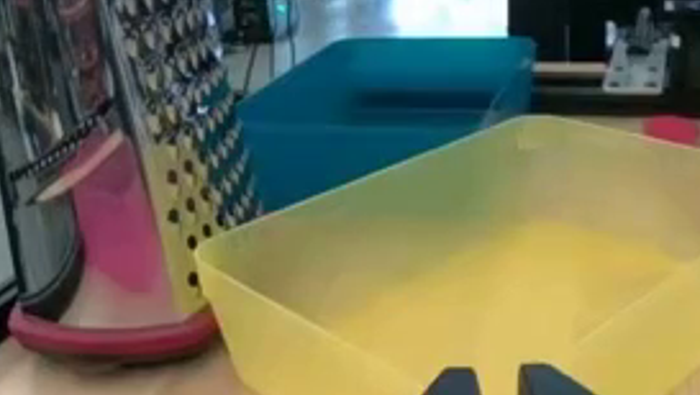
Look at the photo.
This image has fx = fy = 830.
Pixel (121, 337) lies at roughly 41.2 centimeters from the camera.
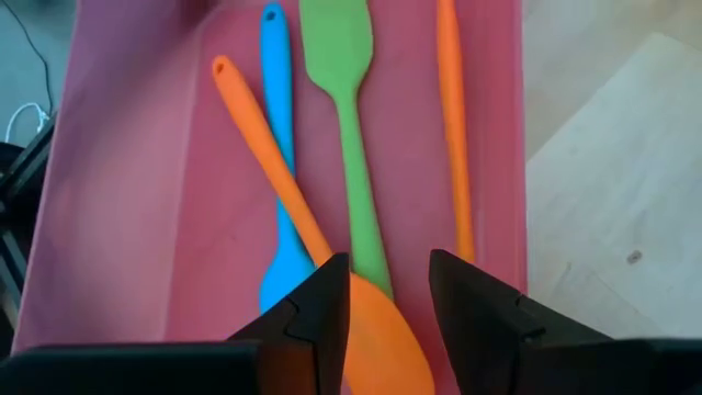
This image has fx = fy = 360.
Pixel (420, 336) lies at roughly 15.6 centimeters from the camera.
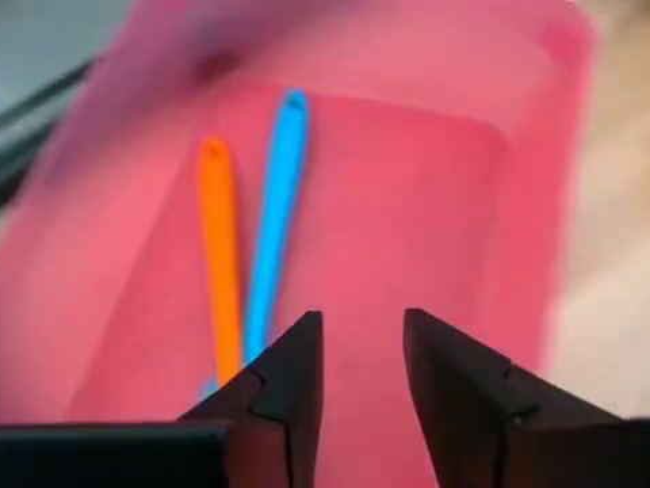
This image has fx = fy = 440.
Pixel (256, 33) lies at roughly 22.4 centimeters from the camera.
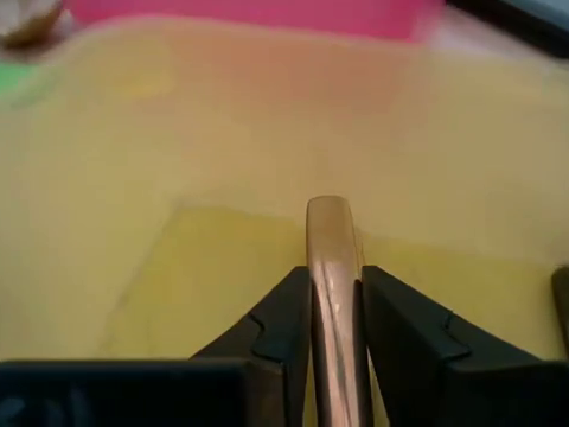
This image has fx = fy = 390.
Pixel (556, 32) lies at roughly 23.2 centimeters from the camera.
